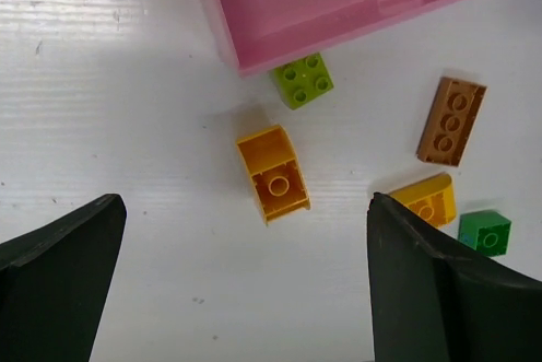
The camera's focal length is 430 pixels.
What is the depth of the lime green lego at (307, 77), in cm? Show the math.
True size: about 3.3 cm
Edge pixels: (280, 91), (326, 68)
Size in pixels = sqrt((326 - 280)^2 + (91 - 68)^2) = 51 px
Distance = focal length * true size / size in pixels = 430 * 3.3 / 51 = 27.8 cm
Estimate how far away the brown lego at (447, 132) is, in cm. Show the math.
True size: about 6.3 cm
Edge pixels: (437, 163), (464, 81)
Size in pixels = sqrt((464 - 437)^2 + (163 - 81)^2) = 86 px
Distance = focal length * true size / size in pixels = 430 * 6.3 / 86 = 31.5 cm
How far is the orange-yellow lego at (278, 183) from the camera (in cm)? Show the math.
True size: about 5.5 cm
Edge pixels: (259, 132), (289, 212)
Size in pixels = sqrt((289 - 259)^2 + (212 - 132)^2) = 85 px
Distance = focal length * true size / size in pixels = 430 * 5.5 / 85 = 27.8 cm
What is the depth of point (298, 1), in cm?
27.1
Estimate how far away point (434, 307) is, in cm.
8.0
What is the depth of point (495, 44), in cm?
31.2
